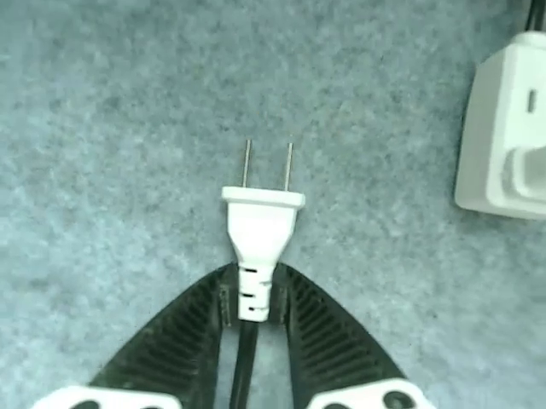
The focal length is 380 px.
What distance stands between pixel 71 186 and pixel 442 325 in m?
0.124

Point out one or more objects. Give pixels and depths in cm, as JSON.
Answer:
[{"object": "socket block", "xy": [502, 128], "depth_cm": 10.5}, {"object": "plug", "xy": [259, 214], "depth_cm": 10.8}]

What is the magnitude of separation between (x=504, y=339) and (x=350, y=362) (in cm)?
6.9

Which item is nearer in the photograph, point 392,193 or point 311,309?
point 311,309

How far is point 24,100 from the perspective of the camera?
118mm

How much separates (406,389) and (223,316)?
0.163ft

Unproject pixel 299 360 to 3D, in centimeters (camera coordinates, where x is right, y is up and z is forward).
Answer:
(0.4, -3.6, 8.8)

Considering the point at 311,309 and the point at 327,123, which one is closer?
the point at 311,309

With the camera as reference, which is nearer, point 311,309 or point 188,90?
point 311,309

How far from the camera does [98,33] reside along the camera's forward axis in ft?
0.393

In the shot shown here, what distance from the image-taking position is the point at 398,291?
0.123 meters

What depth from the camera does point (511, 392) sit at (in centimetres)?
12.4

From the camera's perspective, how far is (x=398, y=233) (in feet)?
0.404

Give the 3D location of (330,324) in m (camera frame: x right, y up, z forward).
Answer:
(0.012, -0.030, 0.095)

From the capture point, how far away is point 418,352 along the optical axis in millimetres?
123

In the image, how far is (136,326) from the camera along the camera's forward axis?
0.119 meters

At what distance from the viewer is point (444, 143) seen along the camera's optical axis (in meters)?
0.125

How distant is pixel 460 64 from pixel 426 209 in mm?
49
